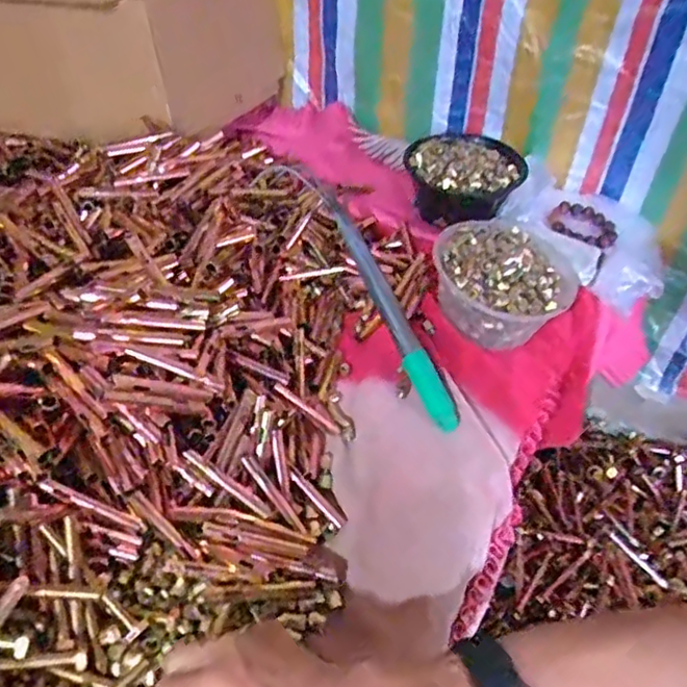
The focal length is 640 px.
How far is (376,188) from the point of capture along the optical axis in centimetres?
88.4

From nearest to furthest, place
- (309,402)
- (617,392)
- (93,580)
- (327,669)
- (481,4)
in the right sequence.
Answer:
(327,669) < (93,580) < (309,402) < (481,4) < (617,392)

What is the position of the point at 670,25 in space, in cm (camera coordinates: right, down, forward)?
(37.0, -35.9, 71.3)

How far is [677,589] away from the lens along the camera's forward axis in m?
0.914

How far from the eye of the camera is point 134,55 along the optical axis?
787 mm

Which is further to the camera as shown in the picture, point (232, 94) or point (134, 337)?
point (232, 94)

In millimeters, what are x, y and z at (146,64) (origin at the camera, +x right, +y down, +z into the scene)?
(-240, -341, 784)

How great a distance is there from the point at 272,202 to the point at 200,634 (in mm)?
467

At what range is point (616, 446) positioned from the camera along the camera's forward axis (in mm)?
1107

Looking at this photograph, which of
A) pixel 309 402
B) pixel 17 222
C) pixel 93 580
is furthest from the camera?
pixel 17 222

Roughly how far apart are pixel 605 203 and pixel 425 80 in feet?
1.047

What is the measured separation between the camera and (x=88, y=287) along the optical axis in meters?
0.576

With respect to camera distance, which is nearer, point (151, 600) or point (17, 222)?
point (151, 600)

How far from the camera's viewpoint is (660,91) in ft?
2.561

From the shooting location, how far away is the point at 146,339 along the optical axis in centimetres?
52.7

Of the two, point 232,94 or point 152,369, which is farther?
point 232,94

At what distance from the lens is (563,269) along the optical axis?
2.531 ft

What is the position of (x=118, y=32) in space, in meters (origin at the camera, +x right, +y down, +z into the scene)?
(-0.273, -0.377, 0.782)

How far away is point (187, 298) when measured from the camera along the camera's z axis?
1.891ft

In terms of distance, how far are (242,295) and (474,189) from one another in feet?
1.145

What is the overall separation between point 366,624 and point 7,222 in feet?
1.805

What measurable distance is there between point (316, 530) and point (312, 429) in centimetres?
9.6

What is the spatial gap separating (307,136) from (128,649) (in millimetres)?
739
